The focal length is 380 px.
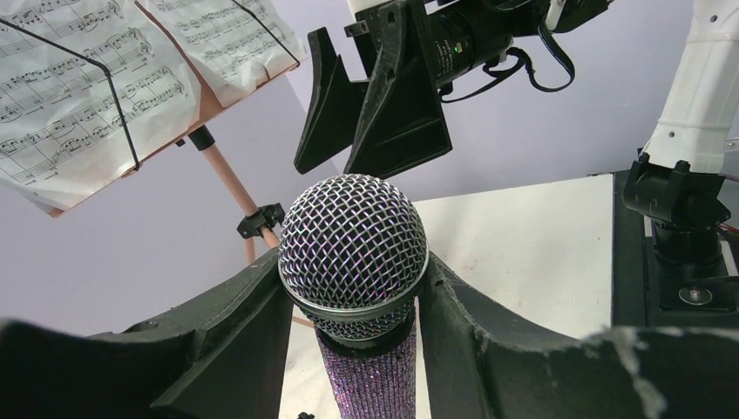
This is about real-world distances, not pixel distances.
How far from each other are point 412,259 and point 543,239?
2.036 feet

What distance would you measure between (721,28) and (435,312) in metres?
0.482

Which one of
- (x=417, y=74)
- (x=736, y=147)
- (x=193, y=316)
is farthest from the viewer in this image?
(x=736, y=147)

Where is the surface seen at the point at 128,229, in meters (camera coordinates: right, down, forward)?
(-0.438, 0.027, 0.685)

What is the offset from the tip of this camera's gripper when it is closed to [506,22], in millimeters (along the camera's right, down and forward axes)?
(119, -173, 156)

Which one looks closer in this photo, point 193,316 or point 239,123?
point 193,316

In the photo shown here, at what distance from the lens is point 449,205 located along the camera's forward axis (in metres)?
0.892

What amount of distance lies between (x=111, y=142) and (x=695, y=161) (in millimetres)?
595

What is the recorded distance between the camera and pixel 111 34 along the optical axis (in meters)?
0.348

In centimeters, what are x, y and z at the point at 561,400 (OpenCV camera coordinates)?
(2.0, 1.9, 3.9)

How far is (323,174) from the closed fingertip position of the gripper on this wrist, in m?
0.969

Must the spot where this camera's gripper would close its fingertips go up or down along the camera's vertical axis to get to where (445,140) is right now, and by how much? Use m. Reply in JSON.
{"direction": "up", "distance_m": 0.067}

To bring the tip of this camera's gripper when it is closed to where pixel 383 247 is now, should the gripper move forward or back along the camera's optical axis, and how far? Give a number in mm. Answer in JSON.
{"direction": "back", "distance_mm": 45}

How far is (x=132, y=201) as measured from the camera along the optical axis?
0.695 meters

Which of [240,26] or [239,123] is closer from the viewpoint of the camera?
[240,26]

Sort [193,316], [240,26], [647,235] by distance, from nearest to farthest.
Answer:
[193,316] < [240,26] < [647,235]

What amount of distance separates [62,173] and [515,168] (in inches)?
32.58

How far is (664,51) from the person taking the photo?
0.628m

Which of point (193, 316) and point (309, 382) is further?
point (309, 382)

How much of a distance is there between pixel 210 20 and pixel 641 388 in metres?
0.536

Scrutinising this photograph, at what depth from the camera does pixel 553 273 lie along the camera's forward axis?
0.585 metres

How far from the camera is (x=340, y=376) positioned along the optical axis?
0.463 feet

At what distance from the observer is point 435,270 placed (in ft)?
0.378

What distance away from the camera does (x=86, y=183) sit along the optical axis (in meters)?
0.311

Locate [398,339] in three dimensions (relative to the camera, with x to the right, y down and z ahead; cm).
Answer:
(1.1, 4.3, 12.9)

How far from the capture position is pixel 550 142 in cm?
80.3

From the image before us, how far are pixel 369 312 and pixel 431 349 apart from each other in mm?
20
